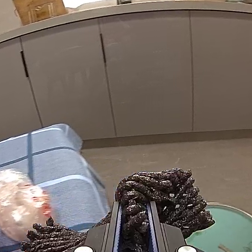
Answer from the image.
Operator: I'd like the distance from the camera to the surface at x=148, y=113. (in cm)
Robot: It's about 121.6 centimeters away.
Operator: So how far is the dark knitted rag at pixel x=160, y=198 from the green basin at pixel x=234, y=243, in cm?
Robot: Best guess: 35.8 centimeters.
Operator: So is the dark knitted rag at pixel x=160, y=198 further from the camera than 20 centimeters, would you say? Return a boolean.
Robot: false
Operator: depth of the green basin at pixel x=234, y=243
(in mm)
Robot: It's roughly 359 millimeters from the lens.
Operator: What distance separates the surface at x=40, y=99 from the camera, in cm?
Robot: 121.3 centimeters, roughly.
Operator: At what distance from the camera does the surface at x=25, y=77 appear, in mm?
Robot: That's 1158 millimeters.
